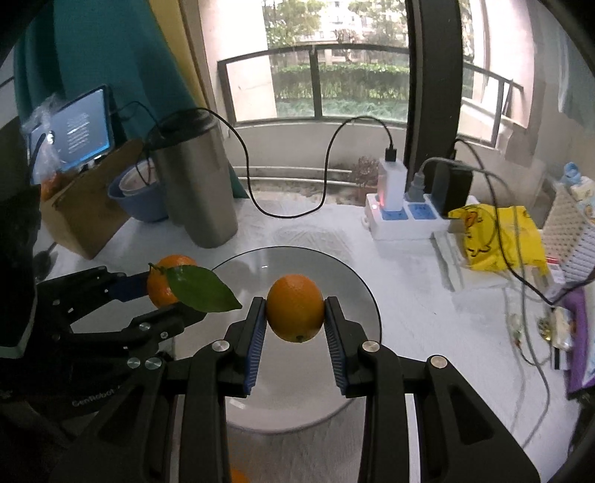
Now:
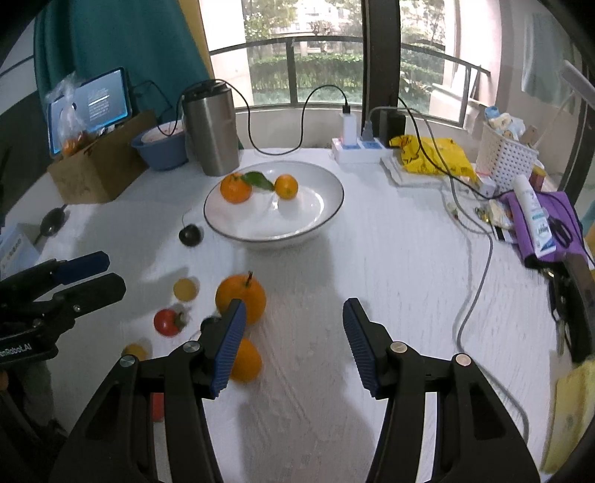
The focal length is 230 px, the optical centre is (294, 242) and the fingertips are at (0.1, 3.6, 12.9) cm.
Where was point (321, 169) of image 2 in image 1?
[348, 270]
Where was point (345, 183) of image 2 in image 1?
[382, 286]
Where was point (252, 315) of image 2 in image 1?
out of view
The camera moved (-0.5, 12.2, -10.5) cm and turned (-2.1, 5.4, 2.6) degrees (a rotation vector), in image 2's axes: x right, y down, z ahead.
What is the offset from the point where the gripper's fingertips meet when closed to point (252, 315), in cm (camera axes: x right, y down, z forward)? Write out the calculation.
Same point in image 1: out of view, so can't triangulate
Depth by eye ~ 17.4 cm
Right of the camera ~ -3.3 cm
Down from the camera ~ 5.8 cm
From the fingertips = (right, down, depth) - fingertips = (-3.3, 5.8, 17.4) - (0.1, 3.6, 12.9) = (-3.4, 2.2, 4.5) cm
Between the fingers? no
